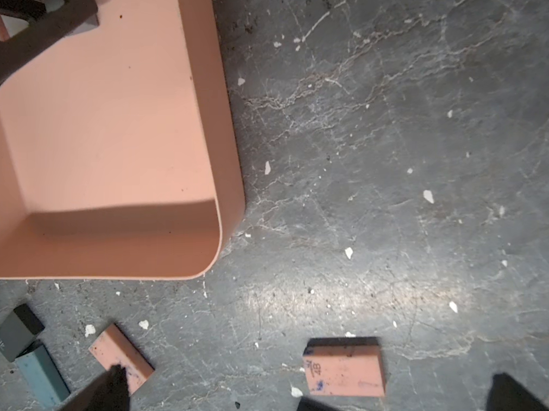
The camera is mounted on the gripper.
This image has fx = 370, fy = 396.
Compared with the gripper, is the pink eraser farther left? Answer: Nope
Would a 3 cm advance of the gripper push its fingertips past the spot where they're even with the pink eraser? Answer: Nope
